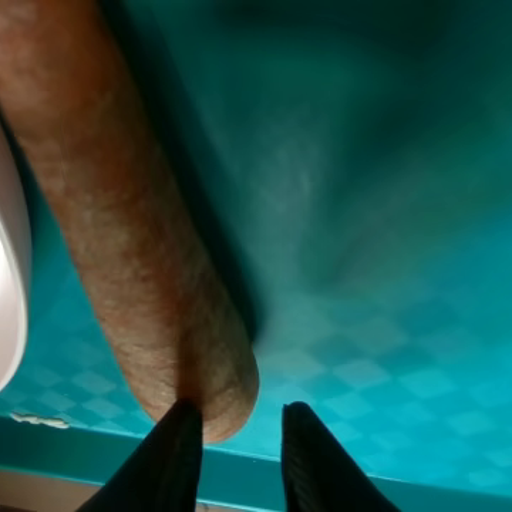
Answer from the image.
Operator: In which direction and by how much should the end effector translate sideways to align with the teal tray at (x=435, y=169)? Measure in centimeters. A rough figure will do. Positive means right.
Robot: +3
